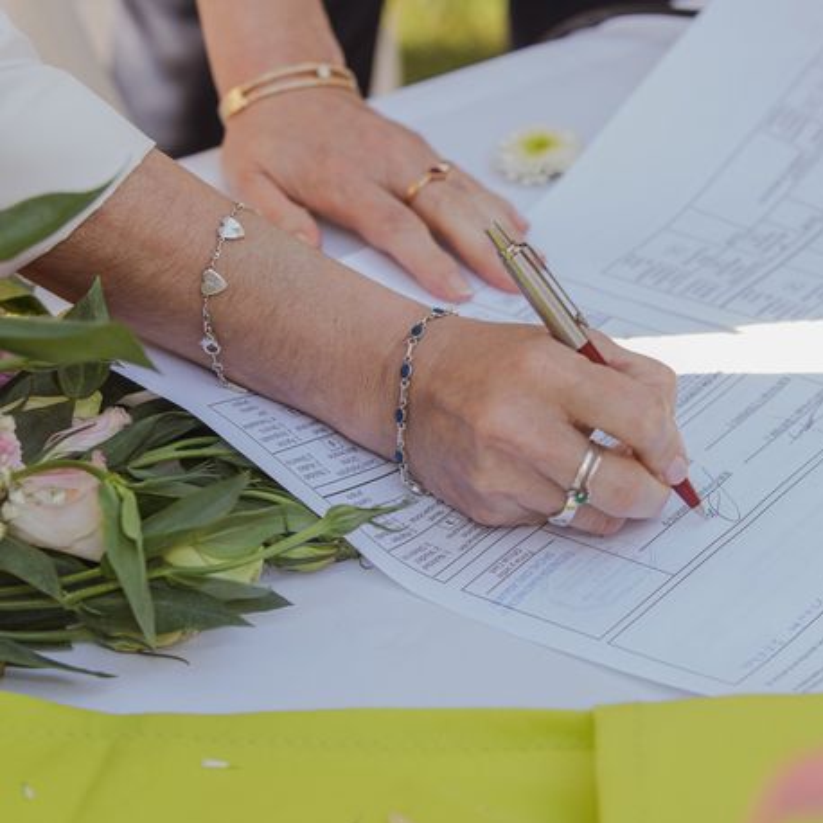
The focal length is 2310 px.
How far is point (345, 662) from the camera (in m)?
0.718
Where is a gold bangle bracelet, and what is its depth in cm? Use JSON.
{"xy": [284, 85], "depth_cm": 99.4}
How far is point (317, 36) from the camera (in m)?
1.017
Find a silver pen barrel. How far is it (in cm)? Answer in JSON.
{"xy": [539, 290], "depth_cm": 76.8}
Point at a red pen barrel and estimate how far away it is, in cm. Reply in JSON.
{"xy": [680, 487], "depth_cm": 76.6}
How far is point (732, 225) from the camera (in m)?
0.948
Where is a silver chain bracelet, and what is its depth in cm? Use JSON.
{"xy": [218, 288], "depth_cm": 81.2}
